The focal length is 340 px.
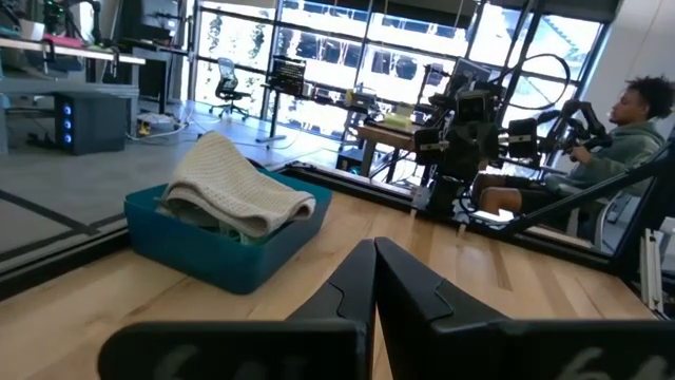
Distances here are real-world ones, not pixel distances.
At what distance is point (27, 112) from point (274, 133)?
2.29 m

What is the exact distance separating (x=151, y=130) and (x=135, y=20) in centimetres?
111.0

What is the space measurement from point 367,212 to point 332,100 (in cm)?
342.1

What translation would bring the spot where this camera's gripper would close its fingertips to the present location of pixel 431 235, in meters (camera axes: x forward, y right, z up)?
(0.546, 0.165, -0.062)

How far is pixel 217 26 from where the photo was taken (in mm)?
4054

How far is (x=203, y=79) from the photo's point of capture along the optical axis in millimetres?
4253

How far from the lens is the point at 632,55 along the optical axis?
3.17 meters

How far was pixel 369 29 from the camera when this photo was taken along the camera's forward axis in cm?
378.7

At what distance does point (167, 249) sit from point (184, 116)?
432.1cm

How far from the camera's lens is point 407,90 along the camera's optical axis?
387.5 cm

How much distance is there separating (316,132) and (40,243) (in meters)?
2.89

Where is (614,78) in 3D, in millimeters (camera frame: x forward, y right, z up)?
(3259, 2643, 1108)

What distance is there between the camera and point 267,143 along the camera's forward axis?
3.98 m

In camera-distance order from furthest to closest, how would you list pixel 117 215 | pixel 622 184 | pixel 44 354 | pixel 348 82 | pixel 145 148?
pixel 348 82 > pixel 145 148 > pixel 117 215 > pixel 622 184 > pixel 44 354

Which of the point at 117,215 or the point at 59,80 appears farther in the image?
the point at 59,80

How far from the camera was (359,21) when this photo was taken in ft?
12.45

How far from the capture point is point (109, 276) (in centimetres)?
35.9

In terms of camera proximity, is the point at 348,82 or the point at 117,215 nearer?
the point at 117,215

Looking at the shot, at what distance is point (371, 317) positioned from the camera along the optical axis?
0.207ft

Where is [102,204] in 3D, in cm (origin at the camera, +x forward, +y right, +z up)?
(228.0, -160.0, -7.2)

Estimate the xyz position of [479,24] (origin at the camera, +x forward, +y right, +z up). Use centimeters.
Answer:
(364.4, 149.3, 181.3)

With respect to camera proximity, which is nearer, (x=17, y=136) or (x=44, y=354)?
(x=44, y=354)

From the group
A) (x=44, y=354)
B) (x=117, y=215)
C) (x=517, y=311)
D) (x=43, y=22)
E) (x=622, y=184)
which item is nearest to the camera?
(x=44, y=354)

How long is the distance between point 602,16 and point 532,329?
4.52m

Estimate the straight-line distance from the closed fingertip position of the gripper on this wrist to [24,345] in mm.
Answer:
316

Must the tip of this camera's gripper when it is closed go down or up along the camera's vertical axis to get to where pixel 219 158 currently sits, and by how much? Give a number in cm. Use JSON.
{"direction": "up", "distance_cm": 6.9}

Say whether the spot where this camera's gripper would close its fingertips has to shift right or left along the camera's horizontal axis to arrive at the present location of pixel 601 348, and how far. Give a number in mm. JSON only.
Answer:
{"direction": "right", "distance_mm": 17}
